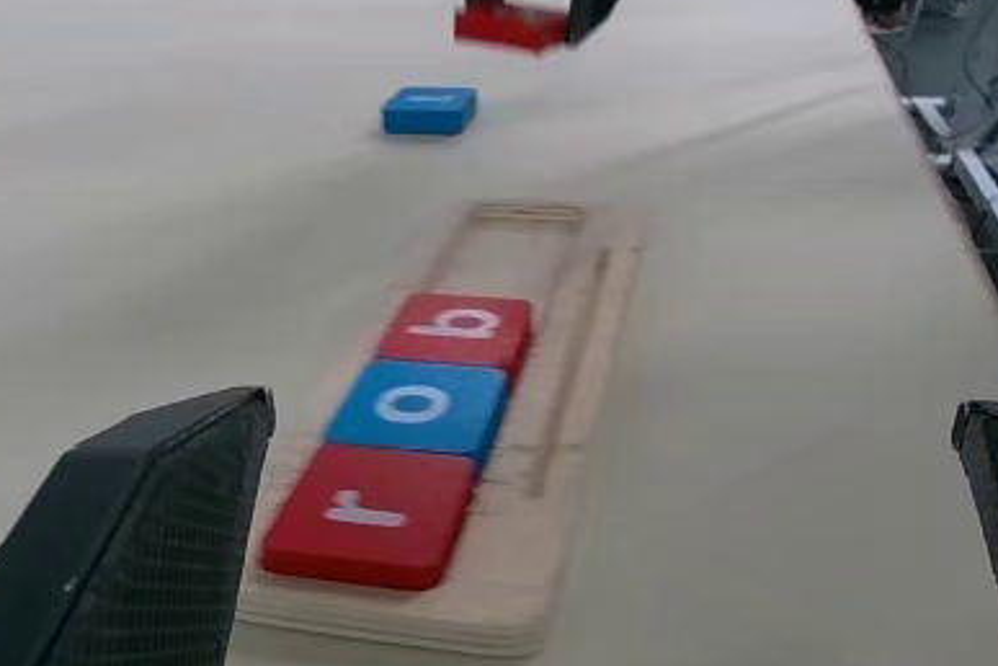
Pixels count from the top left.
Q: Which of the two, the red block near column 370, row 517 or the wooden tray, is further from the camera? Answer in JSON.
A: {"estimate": "wooden tray"}
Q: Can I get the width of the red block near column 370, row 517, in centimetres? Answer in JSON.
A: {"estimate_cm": 3.0}
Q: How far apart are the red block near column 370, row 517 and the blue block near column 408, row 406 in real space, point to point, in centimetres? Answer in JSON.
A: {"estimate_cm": 3.2}
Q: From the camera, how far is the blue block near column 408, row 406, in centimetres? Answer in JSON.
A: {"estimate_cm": 19.7}
